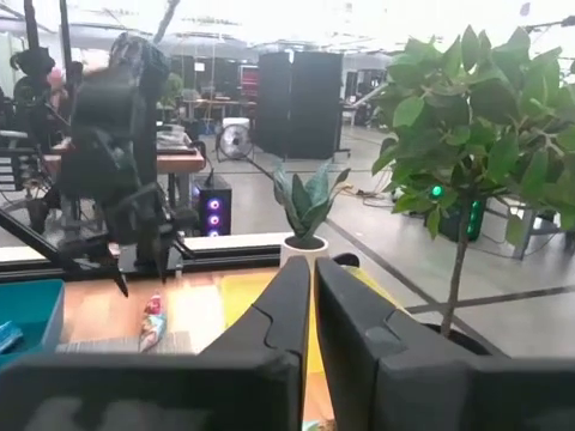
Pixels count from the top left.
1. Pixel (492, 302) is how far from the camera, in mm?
about 2526 mm
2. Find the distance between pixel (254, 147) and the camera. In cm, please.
about 530.2 cm
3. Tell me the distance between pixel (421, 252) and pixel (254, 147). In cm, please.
about 285.7 cm
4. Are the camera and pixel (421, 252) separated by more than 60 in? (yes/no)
yes
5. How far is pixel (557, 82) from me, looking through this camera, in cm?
about 28.4 cm
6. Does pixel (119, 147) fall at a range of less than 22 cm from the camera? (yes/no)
no
